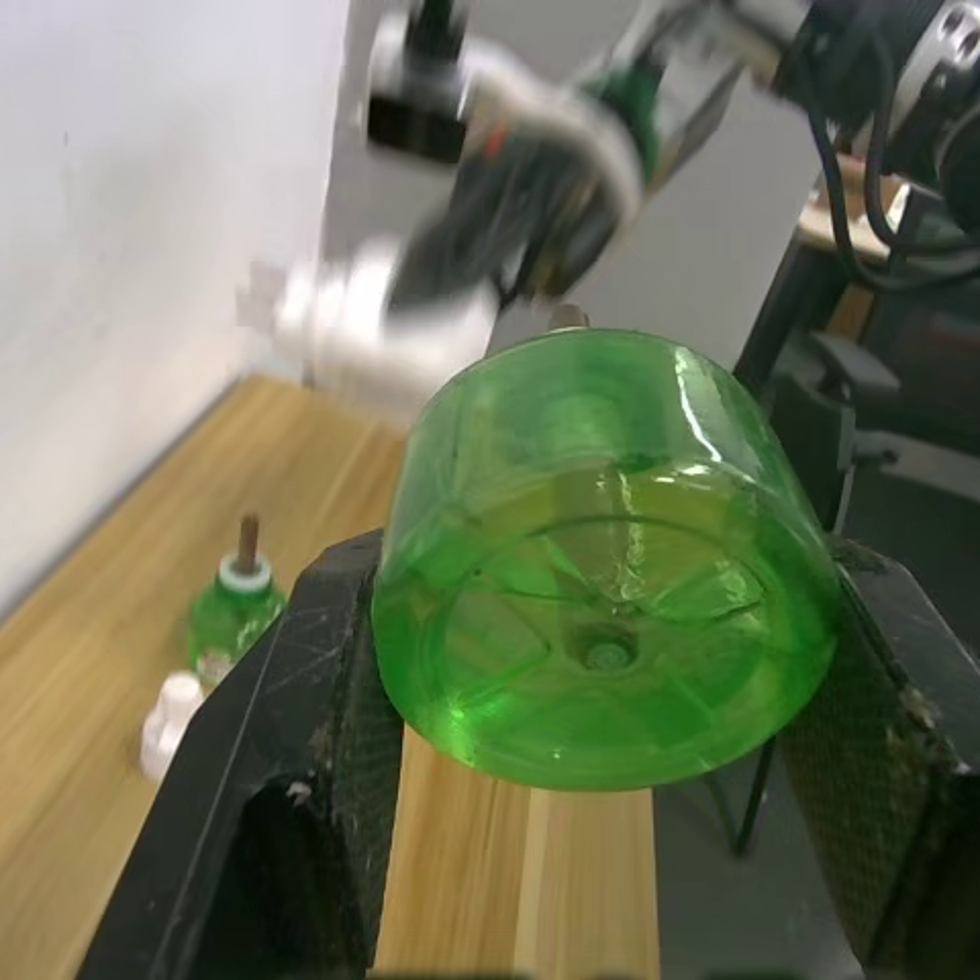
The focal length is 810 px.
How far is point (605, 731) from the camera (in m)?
0.077
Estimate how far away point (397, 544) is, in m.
0.070
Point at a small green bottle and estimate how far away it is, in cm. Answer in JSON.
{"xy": [235, 611], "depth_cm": 34.6}
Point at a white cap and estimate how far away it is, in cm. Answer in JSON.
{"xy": [184, 689], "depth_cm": 30.5}
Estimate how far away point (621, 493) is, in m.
0.064
